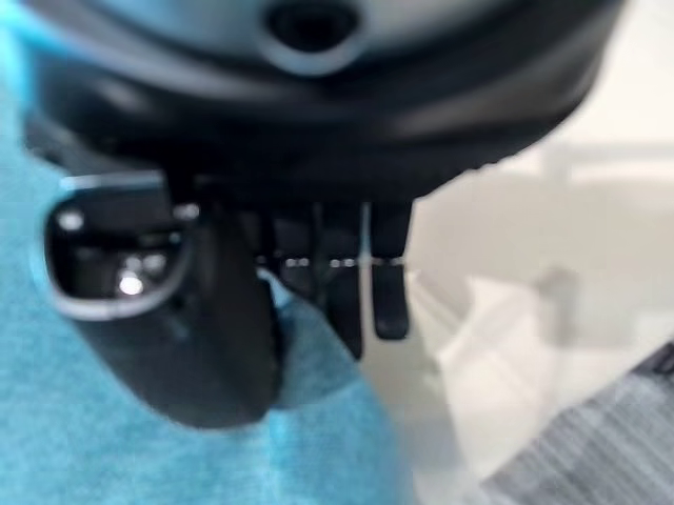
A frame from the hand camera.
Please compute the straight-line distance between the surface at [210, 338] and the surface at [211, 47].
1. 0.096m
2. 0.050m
2.

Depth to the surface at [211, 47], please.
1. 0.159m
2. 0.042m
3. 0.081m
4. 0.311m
2.

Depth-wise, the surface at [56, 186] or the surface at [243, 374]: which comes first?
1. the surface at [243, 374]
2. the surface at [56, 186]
1.

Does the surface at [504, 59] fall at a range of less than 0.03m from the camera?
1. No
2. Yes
1.

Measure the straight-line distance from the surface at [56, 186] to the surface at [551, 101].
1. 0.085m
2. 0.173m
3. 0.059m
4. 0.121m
2.

